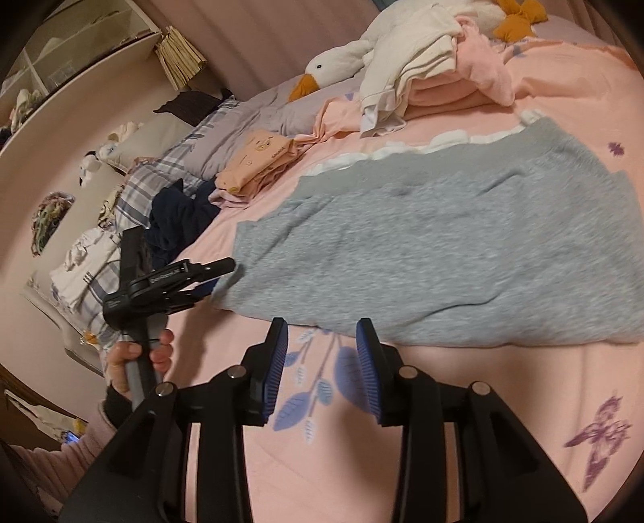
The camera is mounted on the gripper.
[INFO] the spot at pixel (305, 432) z-depth: 15.3 centimeters
[INFO] foreground pick, the spot at pixel (370, 96) vs the spot at pixel (156, 380): the spot at pixel (156, 380)
[INFO] camera-to-spot at pixel (377, 457) distance: 11.8 centimeters
